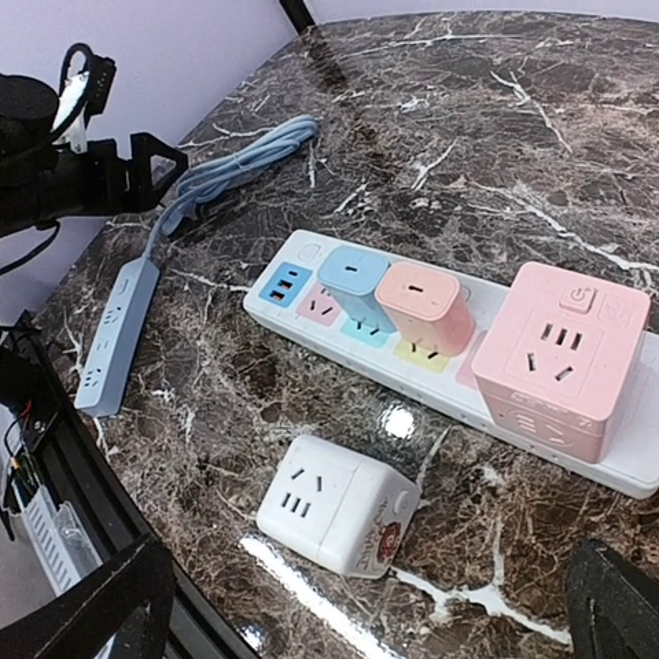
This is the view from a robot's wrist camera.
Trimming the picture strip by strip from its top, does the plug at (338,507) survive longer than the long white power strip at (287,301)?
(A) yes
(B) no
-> (A)
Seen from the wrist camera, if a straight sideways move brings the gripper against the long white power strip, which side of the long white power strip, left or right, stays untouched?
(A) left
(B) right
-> (A)
